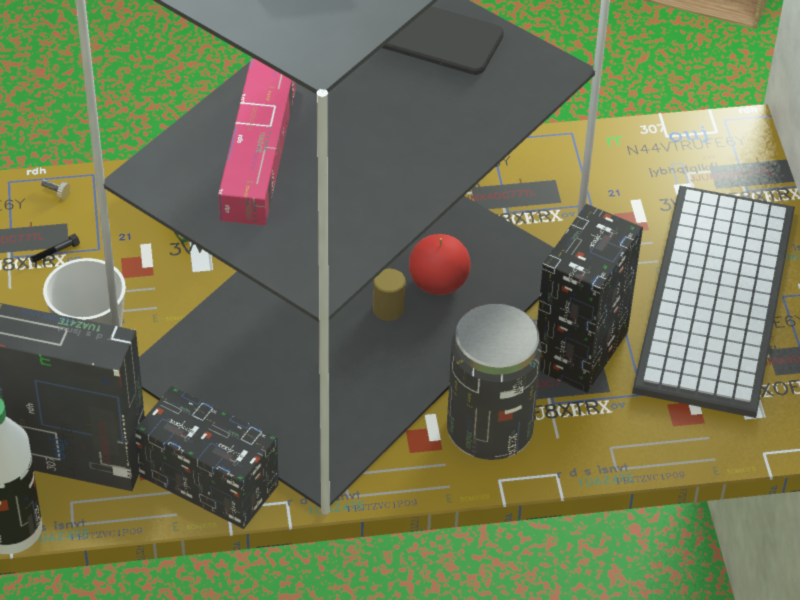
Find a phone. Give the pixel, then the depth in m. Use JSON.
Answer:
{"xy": [449, 40], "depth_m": 2.336}

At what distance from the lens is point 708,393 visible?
7.899ft

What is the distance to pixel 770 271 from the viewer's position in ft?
8.26

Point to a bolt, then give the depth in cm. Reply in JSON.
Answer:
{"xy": [59, 189], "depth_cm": 257.8}

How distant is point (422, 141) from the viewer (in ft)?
7.39

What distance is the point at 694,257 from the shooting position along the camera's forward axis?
252.9 centimetres

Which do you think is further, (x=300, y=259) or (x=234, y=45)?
(x=300, y=259)

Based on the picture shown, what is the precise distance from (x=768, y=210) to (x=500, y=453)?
1.513ft

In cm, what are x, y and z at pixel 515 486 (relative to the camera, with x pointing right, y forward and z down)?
(11.6, 234.2, 18.7)

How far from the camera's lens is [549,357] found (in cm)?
241.5

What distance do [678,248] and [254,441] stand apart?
0.55m

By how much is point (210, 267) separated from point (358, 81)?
13.01 inches

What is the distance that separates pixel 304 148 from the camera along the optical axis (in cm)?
224.3

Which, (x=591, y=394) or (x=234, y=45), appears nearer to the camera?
(x=234, y=45)

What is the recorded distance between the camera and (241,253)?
215.2cm

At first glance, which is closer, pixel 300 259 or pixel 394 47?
pixel 300 259

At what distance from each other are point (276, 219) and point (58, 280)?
328mm

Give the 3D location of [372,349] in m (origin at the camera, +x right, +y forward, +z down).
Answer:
(-0.029, 2.449, 0.052)

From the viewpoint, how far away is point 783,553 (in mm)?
2830
